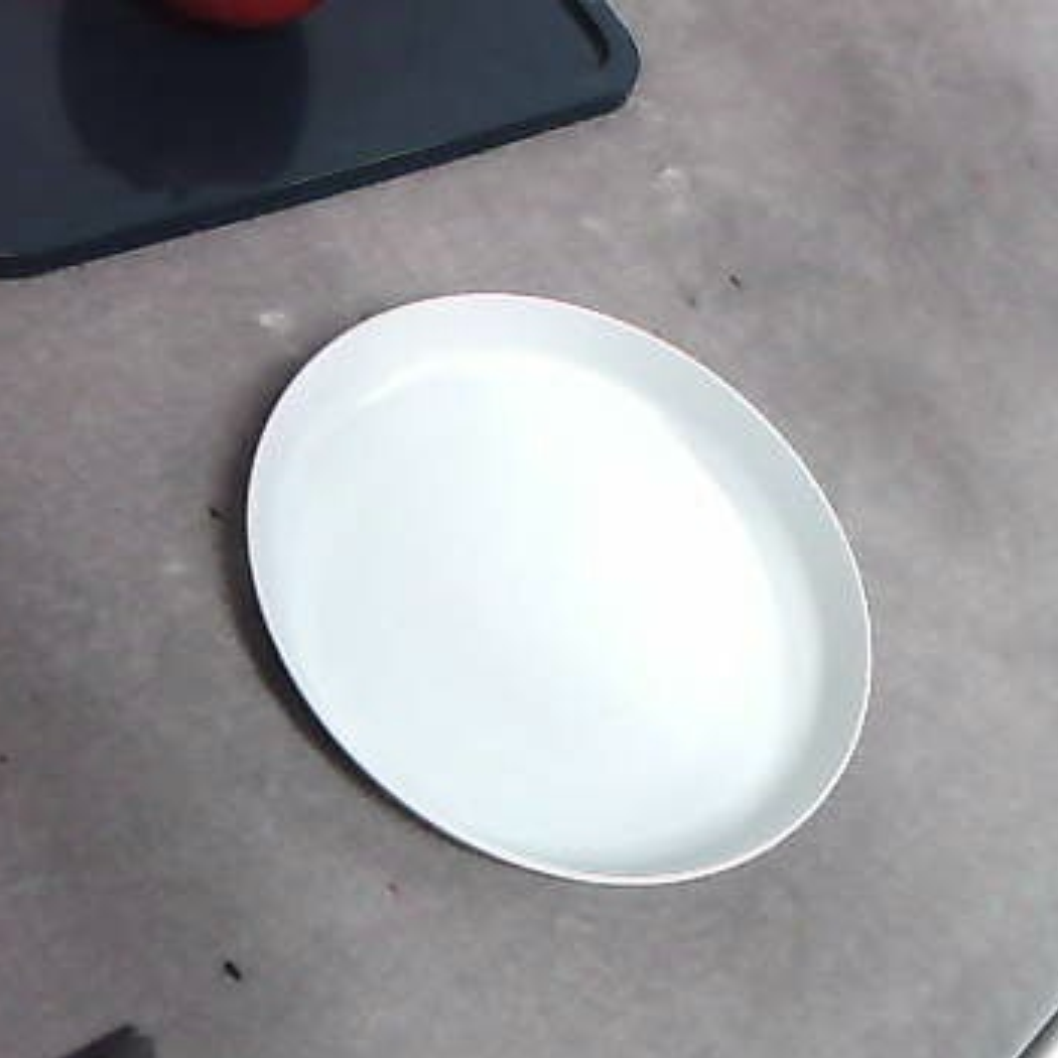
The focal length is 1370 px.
I'm about to grab the plate located at (560, 584). How wide is it (centimeters)?
Answer: 18.8
